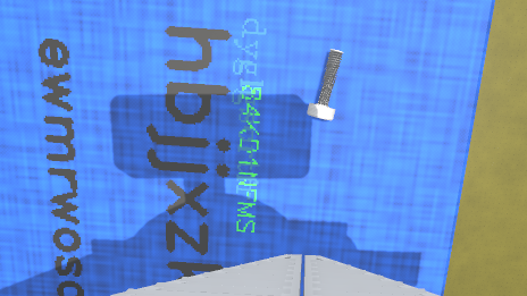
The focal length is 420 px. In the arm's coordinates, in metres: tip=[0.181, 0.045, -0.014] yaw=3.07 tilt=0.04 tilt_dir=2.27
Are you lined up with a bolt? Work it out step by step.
Bolt: pixel (326, 89)
Spot straight below the gripper: (302, 235)
Error right in the image ≈ 0.006 m
Error up in the image ≈ 0.056 m
Image right, in the arm's axes = (cos(yaw), sin(yaw)) = (cos(3.07), sin(3.07)) = (-0.997, 0.072)
Image up, in the arm's axes = (-sin(yaw), cos(yaw)) = (-0.072, -0.997)
Move = error right · image right + error up · image up = 0.006 · (-0.997, 0.072) + 0.056 · (-0.072, -0.997) = (-0.010, -0.055) m
Goal = tip + move = (0.181, 0.045) + (-0.010, -0.055) = (0.171, -0.010) m
Length of the move = √((-0.010)² + (-0.055)²) = 0.056 m
Lined up (within 0.02 m)? 0.056 ≥ 0.02, so no
